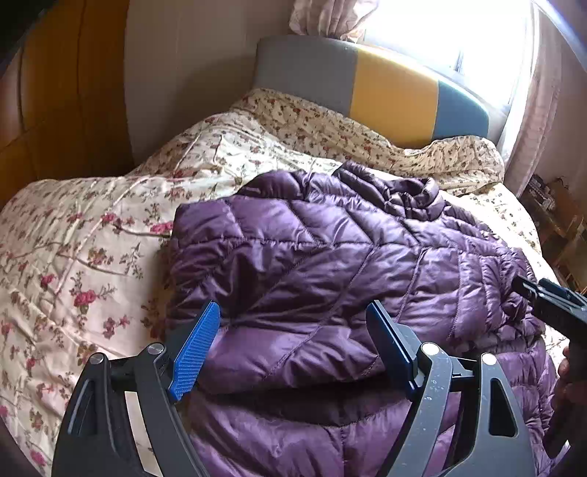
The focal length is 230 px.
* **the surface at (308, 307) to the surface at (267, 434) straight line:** 85 mm
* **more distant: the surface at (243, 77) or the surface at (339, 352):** The surface at (243, 77)
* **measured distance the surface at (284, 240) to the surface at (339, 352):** 86 mm
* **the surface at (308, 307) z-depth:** 140 mm
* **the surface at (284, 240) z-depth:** 165 mm
